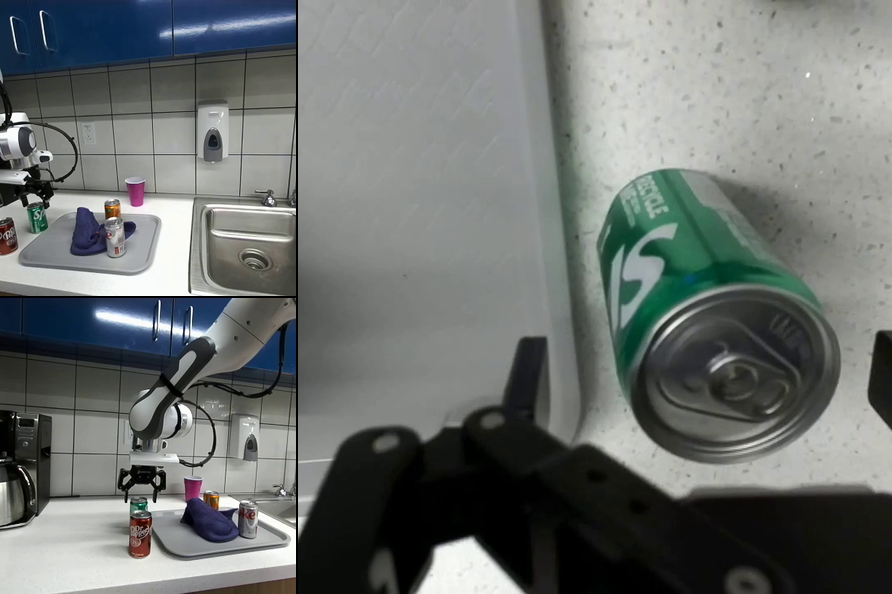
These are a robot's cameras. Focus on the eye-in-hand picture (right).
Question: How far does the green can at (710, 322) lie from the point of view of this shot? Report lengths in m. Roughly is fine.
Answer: The camera is 0.14 m from the green can at (710, 322).

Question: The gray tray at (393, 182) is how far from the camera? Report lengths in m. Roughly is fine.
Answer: Depth: 0.23 m.

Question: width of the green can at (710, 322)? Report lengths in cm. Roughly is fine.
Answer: I'd put it at 5 cm.

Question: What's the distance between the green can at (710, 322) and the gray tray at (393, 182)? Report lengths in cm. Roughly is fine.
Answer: Just about 14 cm.

